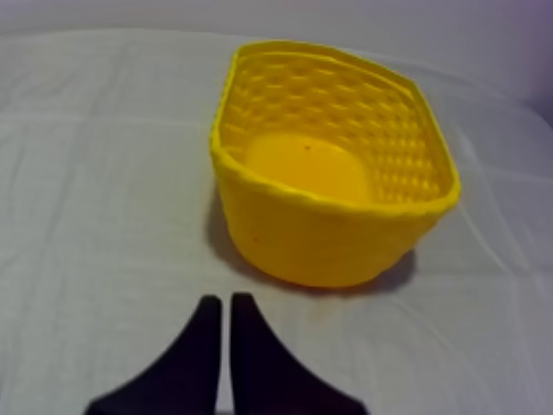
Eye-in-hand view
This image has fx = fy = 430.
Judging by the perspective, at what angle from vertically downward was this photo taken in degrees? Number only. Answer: 45
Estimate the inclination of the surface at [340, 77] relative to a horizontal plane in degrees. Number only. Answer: 86
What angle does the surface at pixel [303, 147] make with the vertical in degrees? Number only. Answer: 88
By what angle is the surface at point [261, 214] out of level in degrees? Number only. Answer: 80
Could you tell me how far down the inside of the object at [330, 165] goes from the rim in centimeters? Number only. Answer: 10.0
